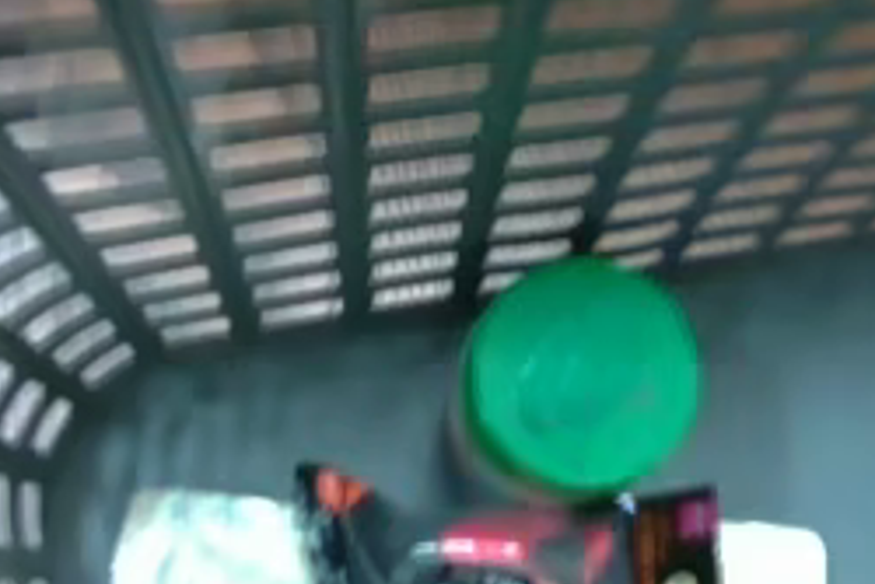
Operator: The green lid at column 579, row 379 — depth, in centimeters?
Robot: 31.6 cm, roughly.
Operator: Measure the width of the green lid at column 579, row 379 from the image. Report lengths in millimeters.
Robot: About 66 mm across.
